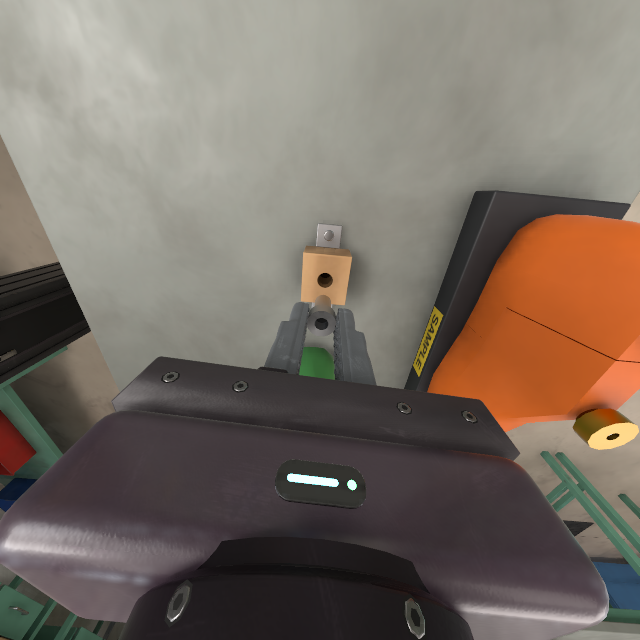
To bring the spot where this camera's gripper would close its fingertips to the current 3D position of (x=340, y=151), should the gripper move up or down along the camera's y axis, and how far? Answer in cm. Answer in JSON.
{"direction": "up", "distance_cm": 14.1}

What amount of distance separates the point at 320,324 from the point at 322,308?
0.015 meters

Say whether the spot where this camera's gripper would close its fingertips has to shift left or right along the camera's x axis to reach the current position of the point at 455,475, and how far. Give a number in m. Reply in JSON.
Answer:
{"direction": "right", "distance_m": 0.030}

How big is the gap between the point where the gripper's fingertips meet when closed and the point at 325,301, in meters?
0.016

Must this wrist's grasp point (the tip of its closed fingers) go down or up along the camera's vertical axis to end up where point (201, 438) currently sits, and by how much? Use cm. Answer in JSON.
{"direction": "down", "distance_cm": 2.9}

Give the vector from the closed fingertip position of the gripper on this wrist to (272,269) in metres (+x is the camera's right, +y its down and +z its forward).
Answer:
(-0.052, -0.052, 0.081)

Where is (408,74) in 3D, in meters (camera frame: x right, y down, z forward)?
(0.066, -0.182, 0.170)

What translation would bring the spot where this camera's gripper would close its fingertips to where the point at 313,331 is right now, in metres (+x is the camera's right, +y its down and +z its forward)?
(-0.006, 0.010, -0.005)

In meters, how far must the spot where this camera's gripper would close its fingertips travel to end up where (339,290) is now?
0.065

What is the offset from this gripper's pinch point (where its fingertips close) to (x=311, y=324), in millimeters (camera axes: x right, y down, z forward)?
(-7, 5, -7)

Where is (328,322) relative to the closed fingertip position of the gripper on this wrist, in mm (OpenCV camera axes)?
(4, 3, -9)

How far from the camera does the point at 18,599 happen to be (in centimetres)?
119.0

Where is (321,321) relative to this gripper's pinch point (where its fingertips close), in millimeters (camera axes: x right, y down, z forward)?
(0, 3, 3)

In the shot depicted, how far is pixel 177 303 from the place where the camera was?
26.8cm

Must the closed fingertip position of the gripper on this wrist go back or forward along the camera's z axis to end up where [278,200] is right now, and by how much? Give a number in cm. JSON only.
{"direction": "forward", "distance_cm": 4.9}

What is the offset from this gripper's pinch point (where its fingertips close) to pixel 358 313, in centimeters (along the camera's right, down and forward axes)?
(4.3, -0.6, 10.3)

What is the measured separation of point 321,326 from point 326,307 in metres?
0.015

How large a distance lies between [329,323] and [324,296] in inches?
1.33

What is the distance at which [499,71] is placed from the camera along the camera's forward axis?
0.168m

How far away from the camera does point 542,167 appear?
0.640 ft
